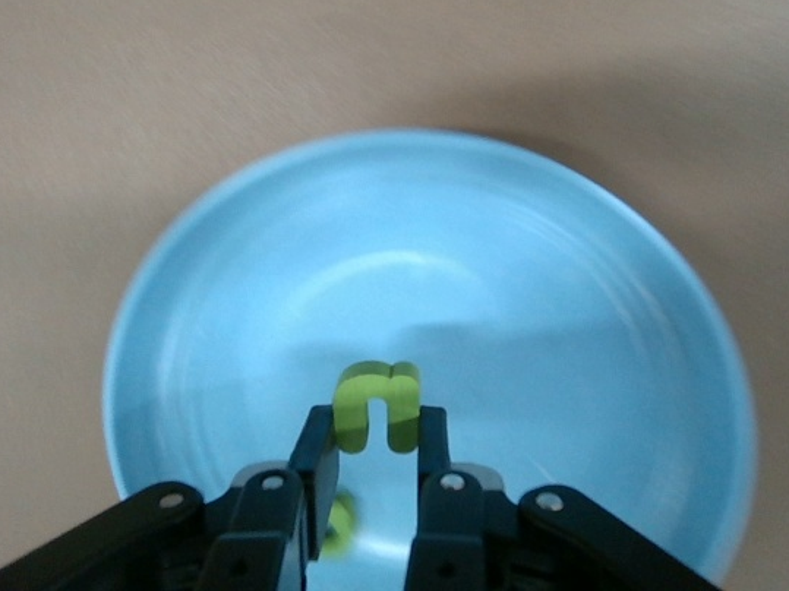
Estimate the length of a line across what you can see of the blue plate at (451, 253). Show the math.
True size ≈ 19.8 cm
Opposite edges: (128, 291), (746, 379)
Size in the image = √((746 − 128)² + (379 − 291)²) = 624 px
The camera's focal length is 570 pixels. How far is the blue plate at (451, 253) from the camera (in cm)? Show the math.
Depth = focal length × true size / size in the image = 570 × 19.8 / 624 = 18.1 cm
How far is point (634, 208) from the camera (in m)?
0.179
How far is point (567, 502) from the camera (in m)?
0.109
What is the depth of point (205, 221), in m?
0.184
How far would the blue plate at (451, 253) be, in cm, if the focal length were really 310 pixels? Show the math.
Depth = focal length × true size / size in the image = 310 × 19.8 / 624 = 9.8 cm
